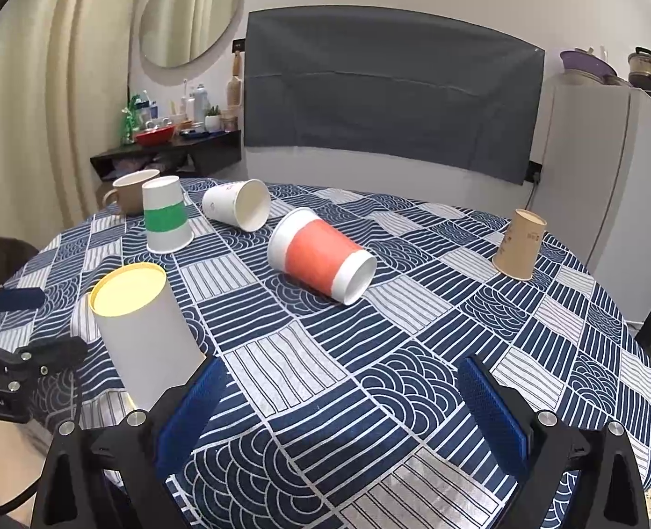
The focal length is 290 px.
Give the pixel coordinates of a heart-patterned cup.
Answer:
[239,204]

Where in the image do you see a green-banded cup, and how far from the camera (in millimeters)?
(166, 221), 329 millimeters

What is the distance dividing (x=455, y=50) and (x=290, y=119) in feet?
2.269

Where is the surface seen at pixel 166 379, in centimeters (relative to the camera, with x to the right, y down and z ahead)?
(-9.8, 6.8, 14.6)

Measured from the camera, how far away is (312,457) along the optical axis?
148mm

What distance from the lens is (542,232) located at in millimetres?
308

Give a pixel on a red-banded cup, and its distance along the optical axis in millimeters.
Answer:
(322,256), 259 millimeters

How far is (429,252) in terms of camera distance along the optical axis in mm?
386

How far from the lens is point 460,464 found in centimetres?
13.8

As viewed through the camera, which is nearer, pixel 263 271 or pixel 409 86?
pixel 263 271

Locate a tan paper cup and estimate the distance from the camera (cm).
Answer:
(521, 243), 32.3 cm

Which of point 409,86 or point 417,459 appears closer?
point 417,459

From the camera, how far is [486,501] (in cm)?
11.1

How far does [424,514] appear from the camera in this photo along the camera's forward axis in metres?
0.111

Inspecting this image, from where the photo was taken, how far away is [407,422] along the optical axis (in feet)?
0.560

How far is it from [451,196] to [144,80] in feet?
5.007

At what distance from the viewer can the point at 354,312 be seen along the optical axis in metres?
0.270

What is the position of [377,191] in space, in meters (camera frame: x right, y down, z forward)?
(0.201, -0.288, 1.094)

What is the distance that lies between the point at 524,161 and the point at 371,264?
1.045 metres

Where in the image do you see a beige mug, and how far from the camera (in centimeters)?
(128, 190), 41.2 centimeters

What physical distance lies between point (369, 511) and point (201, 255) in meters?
0.331

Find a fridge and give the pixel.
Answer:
[620,190]

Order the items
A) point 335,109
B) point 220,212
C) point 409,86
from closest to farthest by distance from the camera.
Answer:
point 220,212, point 409,86, point 335,109
